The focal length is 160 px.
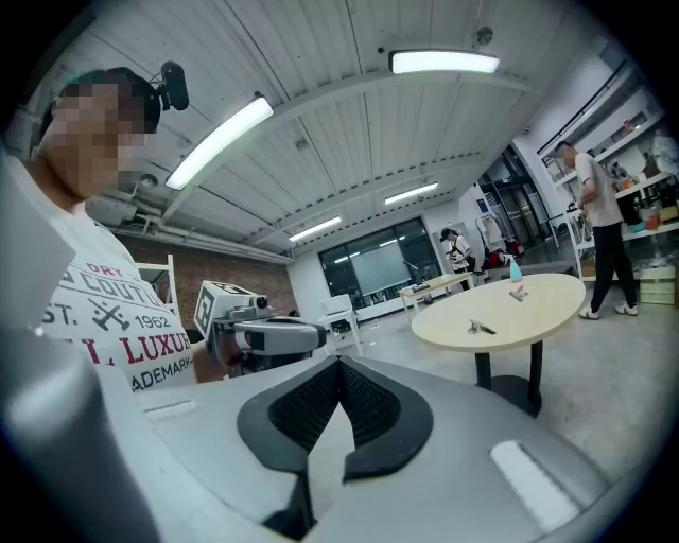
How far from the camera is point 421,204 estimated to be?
13.098ft

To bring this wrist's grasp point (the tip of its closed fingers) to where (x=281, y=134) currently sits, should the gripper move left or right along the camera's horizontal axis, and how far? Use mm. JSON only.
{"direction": "left", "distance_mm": 582}

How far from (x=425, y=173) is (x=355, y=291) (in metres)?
3.301

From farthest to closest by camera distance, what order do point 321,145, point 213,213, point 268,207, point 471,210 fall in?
1. point 471,210
2. point 268,207
3. point 213,213
4. point 321,145

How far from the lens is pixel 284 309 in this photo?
389.7 cm

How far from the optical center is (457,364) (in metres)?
1.199

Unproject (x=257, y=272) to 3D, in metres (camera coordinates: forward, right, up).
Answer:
(3.365, -1.874, -0.009)

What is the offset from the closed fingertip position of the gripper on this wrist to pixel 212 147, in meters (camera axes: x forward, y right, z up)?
(0.794, -1.038, 1.065)

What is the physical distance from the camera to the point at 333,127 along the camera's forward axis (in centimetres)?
137.2

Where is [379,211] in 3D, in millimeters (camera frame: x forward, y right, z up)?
(3964, 1004, 1565)

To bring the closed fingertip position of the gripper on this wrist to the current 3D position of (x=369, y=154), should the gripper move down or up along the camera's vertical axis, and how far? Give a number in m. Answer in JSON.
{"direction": "up", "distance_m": 1.687}

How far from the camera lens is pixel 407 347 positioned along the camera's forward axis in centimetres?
201.0

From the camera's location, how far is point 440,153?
6.937ft

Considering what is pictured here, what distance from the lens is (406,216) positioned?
13.611 feet

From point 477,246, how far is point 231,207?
553.4cm

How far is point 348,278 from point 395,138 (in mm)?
3480

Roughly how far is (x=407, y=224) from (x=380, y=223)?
2.718ft

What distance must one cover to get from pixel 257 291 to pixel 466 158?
16.447ft

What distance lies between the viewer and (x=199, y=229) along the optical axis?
2.098 meters

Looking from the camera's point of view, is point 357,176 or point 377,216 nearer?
point 357,176

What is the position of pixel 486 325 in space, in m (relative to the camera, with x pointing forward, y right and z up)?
(0.511, 0.605, -0.222)

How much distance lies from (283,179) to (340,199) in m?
1.064

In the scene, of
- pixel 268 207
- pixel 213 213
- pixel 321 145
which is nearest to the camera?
pixel 321 145

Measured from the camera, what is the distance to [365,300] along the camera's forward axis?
4453mm

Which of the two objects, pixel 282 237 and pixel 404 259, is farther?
pixel 404 259

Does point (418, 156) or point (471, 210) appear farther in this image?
point (471, 210)

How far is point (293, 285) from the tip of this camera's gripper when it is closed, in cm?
473.7
